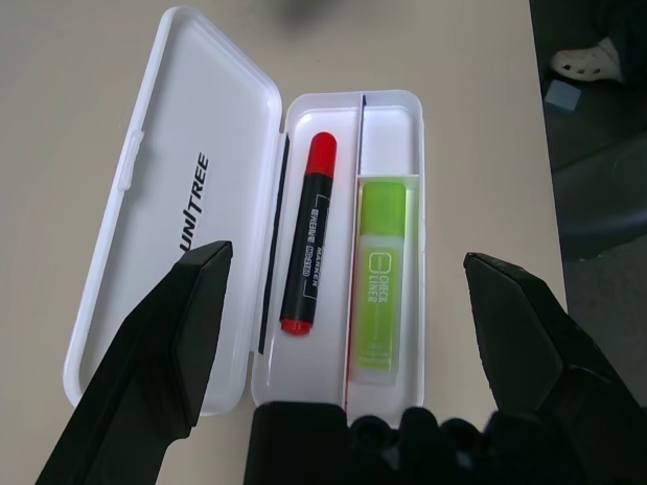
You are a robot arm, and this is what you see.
how much farther the spot at pixel 480,21 is than the spot at pixel 475,376: 0.080 m
the spot at pixel 267,174 distance from viewpoint: 0.253 m
the spot at pixel 347,184 or the spot at pixel 507,424 farther away: the spot at pixel 347,184
true distance the spot at pixel 267,174 to the spot at pixel 480,21: 0.184 m
shallower of the spot at pixel 92,356 and the spot at pixel 562,282: the spot at pixel 92,356
